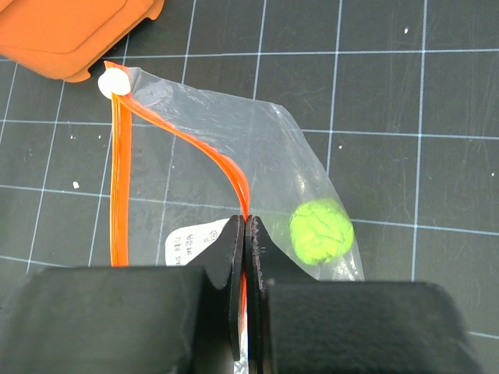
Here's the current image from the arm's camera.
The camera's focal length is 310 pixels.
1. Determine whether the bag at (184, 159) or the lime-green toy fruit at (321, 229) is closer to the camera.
the lime-green toy fruit
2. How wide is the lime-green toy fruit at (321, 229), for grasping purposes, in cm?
7cm
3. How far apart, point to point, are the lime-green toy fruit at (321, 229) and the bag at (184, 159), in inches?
8in
